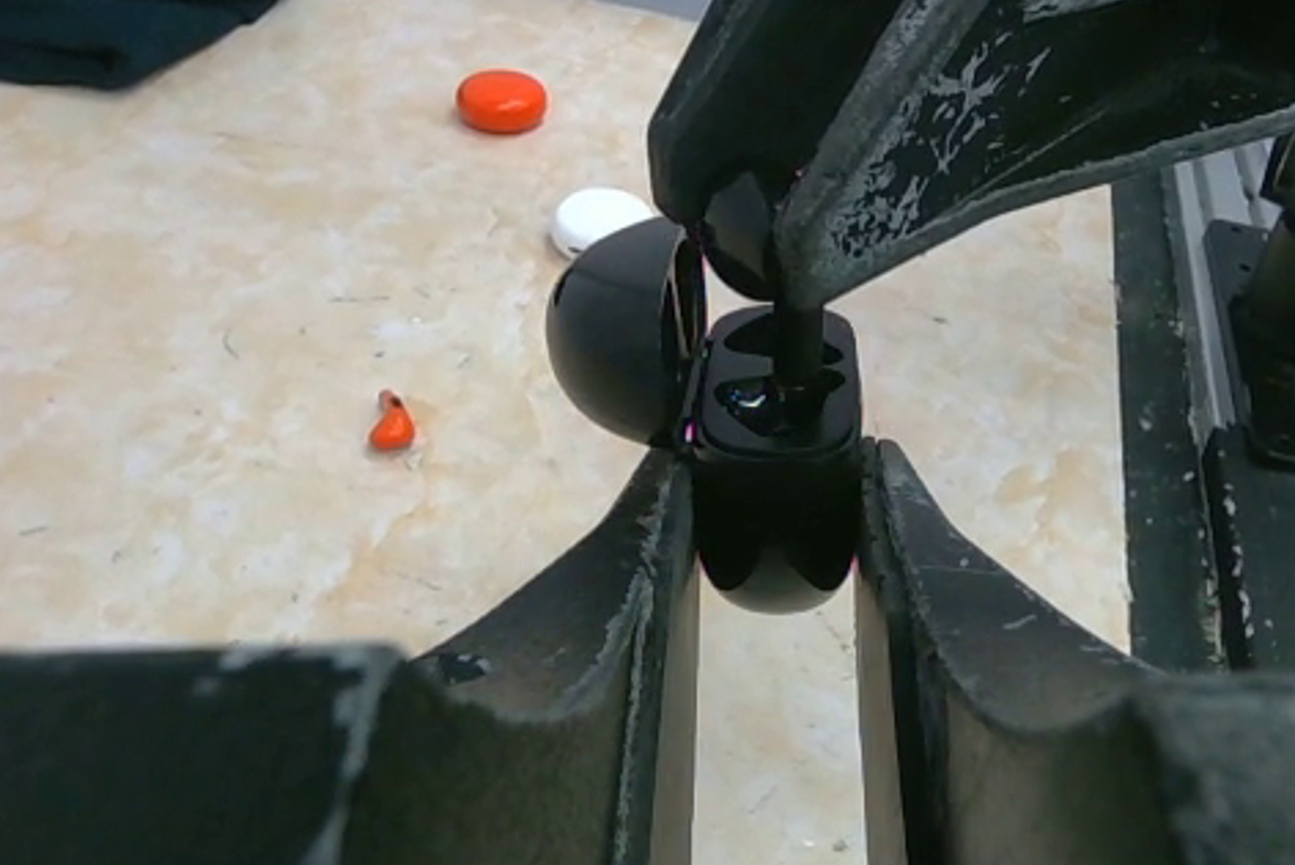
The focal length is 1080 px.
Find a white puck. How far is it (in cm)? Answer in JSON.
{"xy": [588, 215], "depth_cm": 50.2}
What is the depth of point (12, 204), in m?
0.479
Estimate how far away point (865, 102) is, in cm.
10.3
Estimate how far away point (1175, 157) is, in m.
0.132
